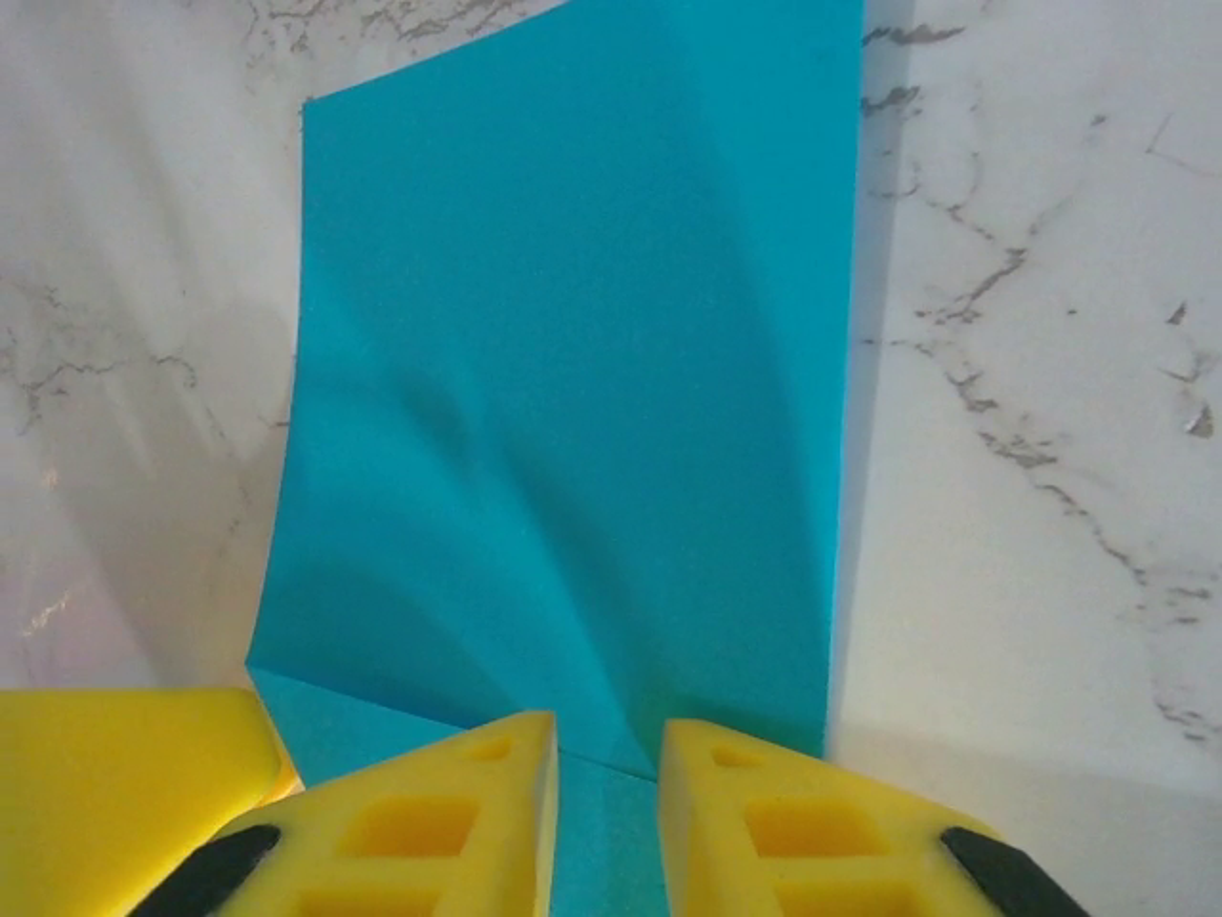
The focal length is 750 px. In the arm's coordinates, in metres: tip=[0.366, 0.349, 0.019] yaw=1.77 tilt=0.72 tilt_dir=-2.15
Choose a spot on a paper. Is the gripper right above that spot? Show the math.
Paper: pixel (573, 383)
Where the gripper would land: (632, 745)
Gap right in the image ≈ -0.009 m
Gap up in the image ≈ 0.048 m
Image right, in the arm's axes = (cos(yaw), sin(yaw)) = (cos(1.77), sin(1.77)) = (-0.198, 0.980)
Image up, in the arm's axes = (-sin(yaw), cos(yaw)) = (-0.980, -0.198)
Move = gap right × image right + gap up × image up = -0.009 × (-0.198, 0.980) + 0.048 × (-0.980, -0.198) = (-0.045, -0.018) m
Goal = tip + move = (0.366, 0.349) + (-0.045, -0.018) = (0.321, 0.331) m
Distance to move = √((-0.045)² + (-0.018)²) = 0.048 m
Lined up (within 0.02 m)? 0.048 ≥ 0.02, so no
